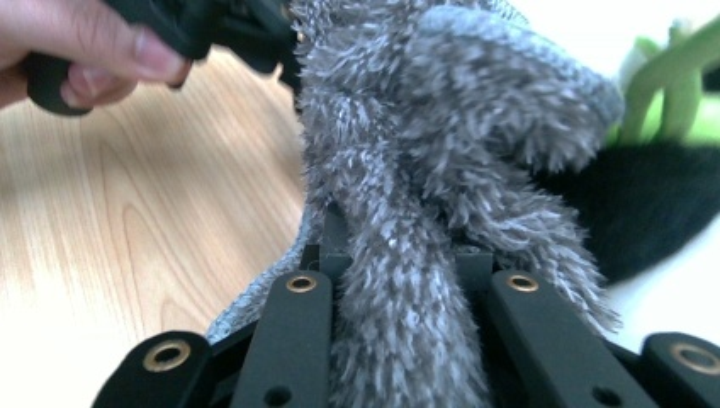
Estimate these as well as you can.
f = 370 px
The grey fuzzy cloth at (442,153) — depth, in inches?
That's 3.4 in.

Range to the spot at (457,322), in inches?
2.7 in, roughly.

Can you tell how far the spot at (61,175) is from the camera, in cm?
It's 19.6 cm away.

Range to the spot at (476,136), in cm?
Its depth is about 8.5 cm.

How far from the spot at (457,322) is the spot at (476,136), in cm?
Around 4.2 cm, point to point.

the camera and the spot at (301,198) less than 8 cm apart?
No.

